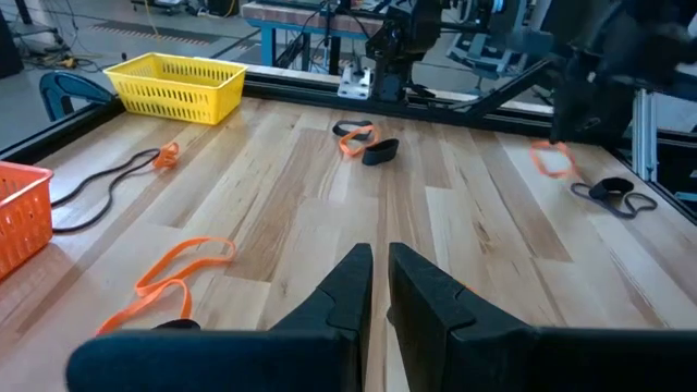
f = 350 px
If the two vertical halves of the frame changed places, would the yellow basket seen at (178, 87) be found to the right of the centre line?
yes

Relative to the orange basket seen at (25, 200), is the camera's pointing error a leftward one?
no

